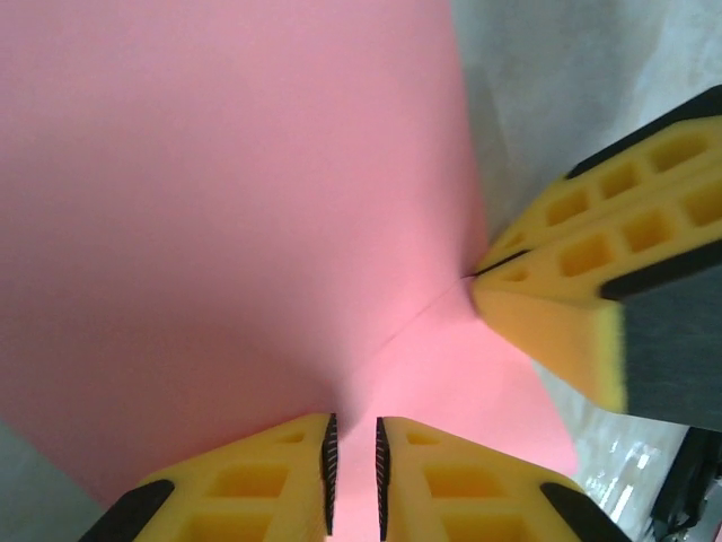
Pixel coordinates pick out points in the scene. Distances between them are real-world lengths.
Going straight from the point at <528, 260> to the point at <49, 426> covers 10 centimetres.
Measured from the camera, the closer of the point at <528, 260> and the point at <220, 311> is the point at <220, 311>.
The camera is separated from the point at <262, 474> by 7 centimetres.
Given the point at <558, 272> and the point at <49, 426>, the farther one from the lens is the point at <558, 272>.
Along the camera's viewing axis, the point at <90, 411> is 7 centimetres out.
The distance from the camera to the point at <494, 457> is 7 centimetres.
